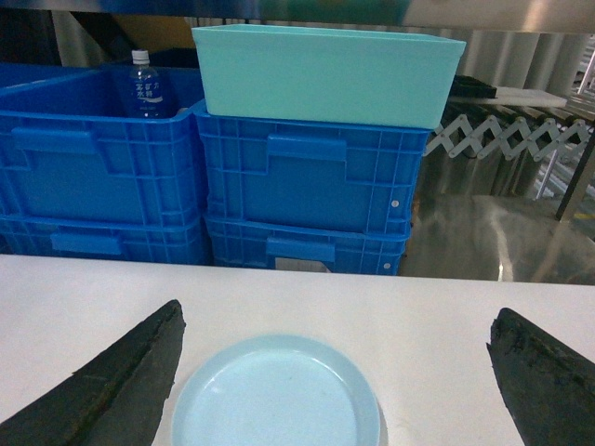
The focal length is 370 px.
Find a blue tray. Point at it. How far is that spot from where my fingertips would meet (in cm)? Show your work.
Where the fingertips would meet: at (335, 315), depth ≈ 10.1 cm
Blue tray: at (277, 395), depth ≈ 36.8 cm
Forward = object depth - fingertip depth = 36.8 - 10.1 = 26.7 cm
Right of the fingertips ≈ -3.4 cm
Down from the fingertips ≈ 13.9 cm
Distance = √(forward² + right² + down²) = √(26.7² + (-3.4)² + 13.9²) = 30.3 cm
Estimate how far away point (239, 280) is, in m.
0.53
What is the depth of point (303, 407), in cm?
35.8
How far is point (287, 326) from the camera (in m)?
0.45
